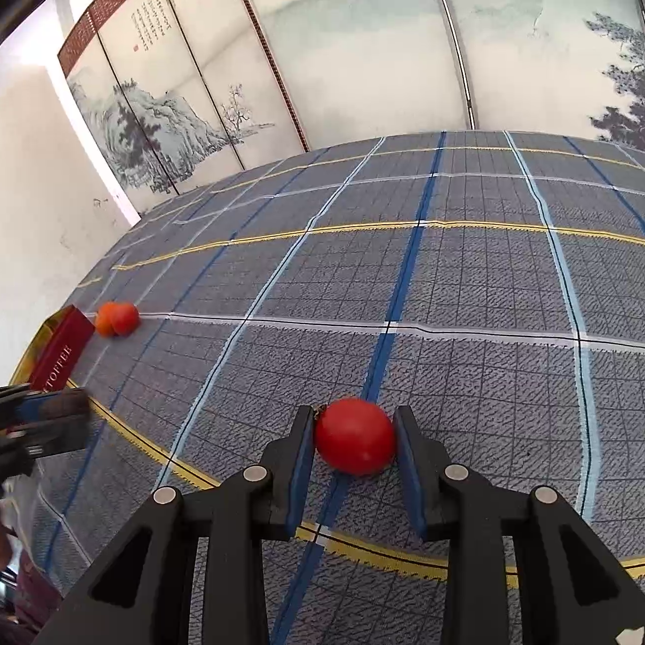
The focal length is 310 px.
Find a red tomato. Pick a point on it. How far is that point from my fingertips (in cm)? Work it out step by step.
Where the fingertips would meet: pixel (356, 421), depth ≈ 12.9 cm
Red tomato: pixel (355, 437), depth ≈ 10.5 cm
Forward = object depth − fingertip depth = 10.5 − 12.9 = -2.4 cm
Right of the fingertips ≈ 0.0 cm
Down from the fingertips ≈ -0.1 cm
Distance = √(forward² + right² + down²) = √((-2.4)² + 0.0² + (-0.1)²) = 2.4 cm
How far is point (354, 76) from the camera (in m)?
0.588
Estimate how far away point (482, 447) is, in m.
0.113
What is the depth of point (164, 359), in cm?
21.3
